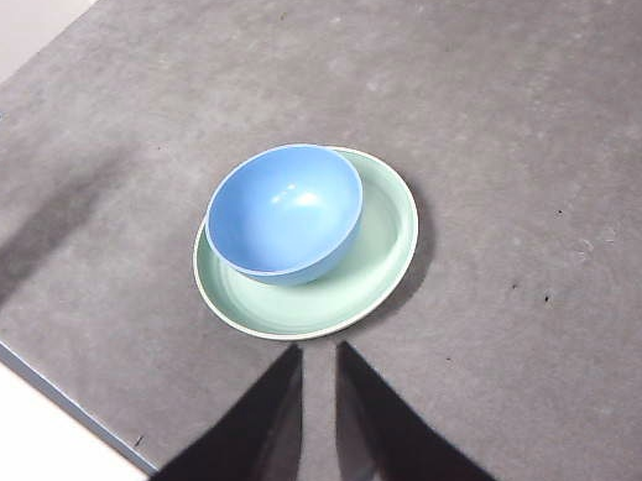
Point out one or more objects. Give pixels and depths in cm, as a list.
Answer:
- bowl (282, 213): 50.6 cm
- plate (391, 241): 47.6 cm

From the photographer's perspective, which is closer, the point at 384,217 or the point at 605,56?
the point at 384,217

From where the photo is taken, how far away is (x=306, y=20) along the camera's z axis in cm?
69.7

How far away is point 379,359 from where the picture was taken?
425 mm

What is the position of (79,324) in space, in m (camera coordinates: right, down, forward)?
(-0.219, 0.077, 0.510)

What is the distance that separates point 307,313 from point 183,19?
0.511 meters

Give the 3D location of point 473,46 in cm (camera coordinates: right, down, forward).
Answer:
(16.3, -20.9, 59.8)

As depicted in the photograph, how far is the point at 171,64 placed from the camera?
70.9cm

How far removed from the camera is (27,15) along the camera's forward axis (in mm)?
1377

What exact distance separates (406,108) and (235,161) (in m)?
0.186

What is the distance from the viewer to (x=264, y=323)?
1.508 ft

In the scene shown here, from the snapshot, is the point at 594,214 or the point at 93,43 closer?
the point at 594,214

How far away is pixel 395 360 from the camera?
1.385ft

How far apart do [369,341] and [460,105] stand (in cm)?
26.4

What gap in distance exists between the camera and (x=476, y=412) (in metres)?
0.389

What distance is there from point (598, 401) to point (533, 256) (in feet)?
0.383

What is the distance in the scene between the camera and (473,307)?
43.1cm

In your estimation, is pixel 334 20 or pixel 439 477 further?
pixel 334 20
